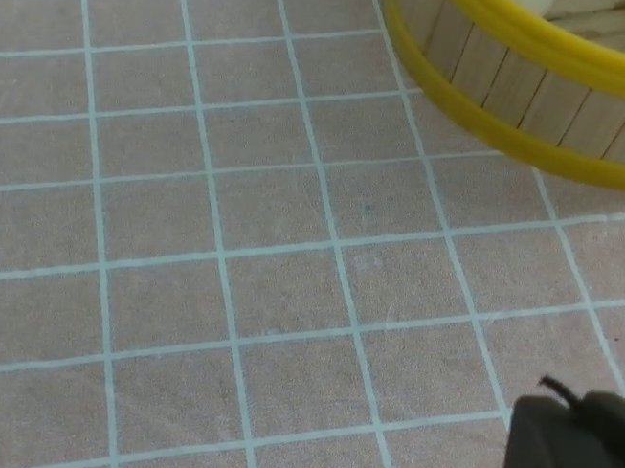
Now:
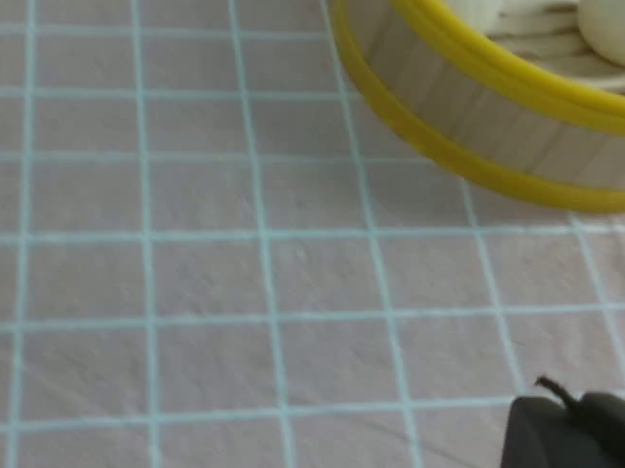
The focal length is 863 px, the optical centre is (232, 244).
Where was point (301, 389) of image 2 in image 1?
[393, 402]
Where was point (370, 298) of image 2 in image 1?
[453, 302]
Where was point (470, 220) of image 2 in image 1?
[548, 212]
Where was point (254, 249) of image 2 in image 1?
[328, 259]
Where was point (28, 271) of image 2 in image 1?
[111, 300]
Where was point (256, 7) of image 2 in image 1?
[309, 6]
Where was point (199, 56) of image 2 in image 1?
[257, 64]
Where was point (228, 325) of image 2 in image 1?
[311, 340]
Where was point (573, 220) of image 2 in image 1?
out of view
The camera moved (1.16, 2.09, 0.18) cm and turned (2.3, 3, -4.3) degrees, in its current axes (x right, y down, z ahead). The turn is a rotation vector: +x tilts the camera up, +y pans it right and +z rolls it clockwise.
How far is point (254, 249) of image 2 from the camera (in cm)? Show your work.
In image 1: (328, 259)
Lens distortion: small
Without the rotation = (328, 259) rotated by (-2.3, -3, 4.3) degrees = (280, 299)
Parallax in y = 299 − 249 = 50 px
Pixels from centre = 299 − 244 = 55 px
Depth = (focal length × move down − pixels from centre × move ahead) / parallax = (863 × 2.09 − 55 × 0.18) / 50 = (1803.67 − 9.9) / 50 = 1793.77 / 50 = 35.9 cm
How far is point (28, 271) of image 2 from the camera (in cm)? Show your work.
In image 1: (111, 300)
Lens distortion: small
Without the rotation = (111, 300) rotated by (-2.3, -3, 4.3) degrees = (59, 324)
Parallax in y = 324 − 271 = 53 px
Pixels from centre = 324 − 244 = 80 px
Depth = (focal length × move down − pixels from centre × move ahead) / parallax = (863 × 2.09 − 80 × 0.18) / 53 = (1803.67 − 14.4) / 53 = 1789.27 / 53 = 33.8 cm
